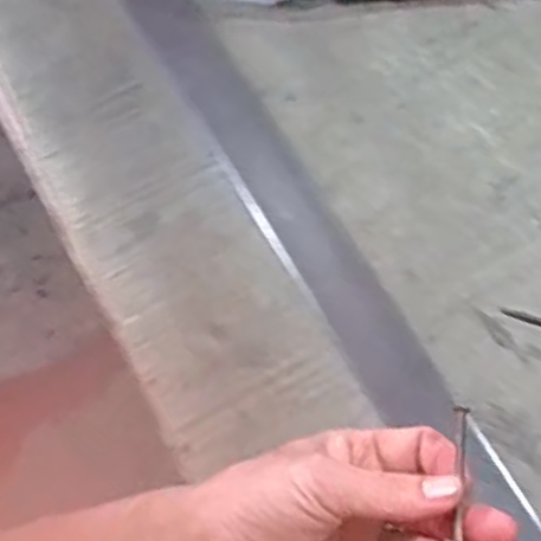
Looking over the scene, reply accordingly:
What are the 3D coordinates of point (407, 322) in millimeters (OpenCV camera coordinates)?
(90, 34, 541)

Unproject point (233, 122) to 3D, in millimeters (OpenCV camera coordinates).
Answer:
(-26, -107, 605)

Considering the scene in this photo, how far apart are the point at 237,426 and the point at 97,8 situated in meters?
0.35

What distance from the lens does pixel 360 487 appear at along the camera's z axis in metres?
0.36

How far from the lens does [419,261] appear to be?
1.824ft

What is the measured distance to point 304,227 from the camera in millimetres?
575

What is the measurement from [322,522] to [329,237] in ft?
0.82

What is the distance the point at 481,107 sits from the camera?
59.1 cm

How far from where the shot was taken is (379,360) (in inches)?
21.03

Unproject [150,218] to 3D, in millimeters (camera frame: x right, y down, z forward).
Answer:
(-83, -37, 589)

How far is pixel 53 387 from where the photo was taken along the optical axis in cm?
143.7

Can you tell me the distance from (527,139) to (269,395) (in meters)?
0.26

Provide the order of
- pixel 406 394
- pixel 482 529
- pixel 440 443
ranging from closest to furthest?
pixel 482 529
pixel 440 443
pixel 406 394

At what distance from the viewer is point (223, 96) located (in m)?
0.61

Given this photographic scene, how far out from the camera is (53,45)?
25.17 inches

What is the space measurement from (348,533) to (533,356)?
0.20 m

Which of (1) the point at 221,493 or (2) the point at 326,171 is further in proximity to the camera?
(2) the point at 326,171

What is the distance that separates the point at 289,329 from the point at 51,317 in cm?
98.3

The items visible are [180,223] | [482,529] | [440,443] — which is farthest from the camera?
[180,223]

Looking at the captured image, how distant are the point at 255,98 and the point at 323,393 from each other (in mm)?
225

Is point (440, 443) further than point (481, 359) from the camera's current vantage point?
No

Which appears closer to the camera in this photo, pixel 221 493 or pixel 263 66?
pixel 221 493

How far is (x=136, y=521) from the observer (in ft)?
1.23
